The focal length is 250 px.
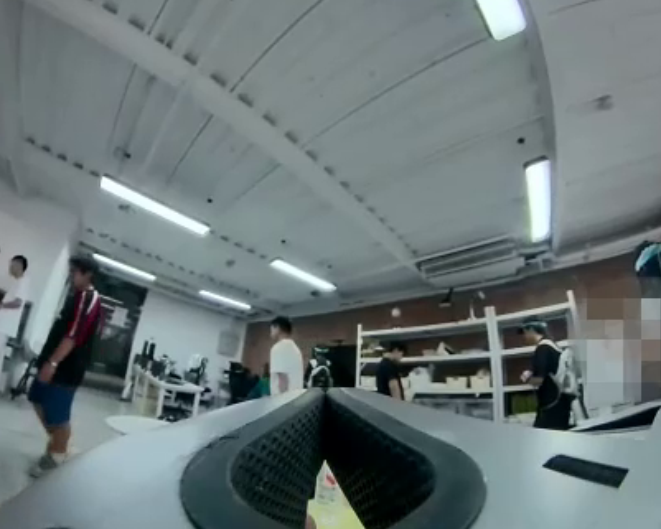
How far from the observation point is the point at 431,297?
4.093 metres

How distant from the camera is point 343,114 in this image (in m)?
1.734

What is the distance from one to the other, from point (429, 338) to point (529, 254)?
6.209ft

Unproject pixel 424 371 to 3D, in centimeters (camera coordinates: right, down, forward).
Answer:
(127.5, 144.4, 311.7)

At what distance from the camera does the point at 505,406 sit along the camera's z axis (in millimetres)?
2467

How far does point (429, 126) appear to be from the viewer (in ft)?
5.731

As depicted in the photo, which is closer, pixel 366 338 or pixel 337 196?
pixel 337 196

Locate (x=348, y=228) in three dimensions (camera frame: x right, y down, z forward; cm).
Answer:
(22.8, -45.5, 309.1)

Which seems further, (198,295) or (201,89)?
(198,295)

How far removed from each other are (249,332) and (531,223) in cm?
522.5

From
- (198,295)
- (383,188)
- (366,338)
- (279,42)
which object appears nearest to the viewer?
(279,42)

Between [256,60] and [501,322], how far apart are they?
367.9 cm

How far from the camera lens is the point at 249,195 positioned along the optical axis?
2.600 m

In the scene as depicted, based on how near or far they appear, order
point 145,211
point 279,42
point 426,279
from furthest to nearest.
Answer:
point 426,279 > point 145,211 > point 279,42

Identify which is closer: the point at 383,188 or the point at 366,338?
the point at 383,188

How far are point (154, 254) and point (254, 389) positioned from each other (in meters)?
3.075

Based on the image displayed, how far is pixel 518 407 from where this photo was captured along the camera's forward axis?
2.359 meters

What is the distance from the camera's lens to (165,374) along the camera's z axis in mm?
2986

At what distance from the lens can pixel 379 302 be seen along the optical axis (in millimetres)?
4657

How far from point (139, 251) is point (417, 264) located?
489.4 centimetres

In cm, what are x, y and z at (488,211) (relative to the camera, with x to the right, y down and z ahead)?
(181.9, -60.7, 258.6)

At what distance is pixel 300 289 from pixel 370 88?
13.388ft

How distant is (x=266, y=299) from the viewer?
5.429 metres
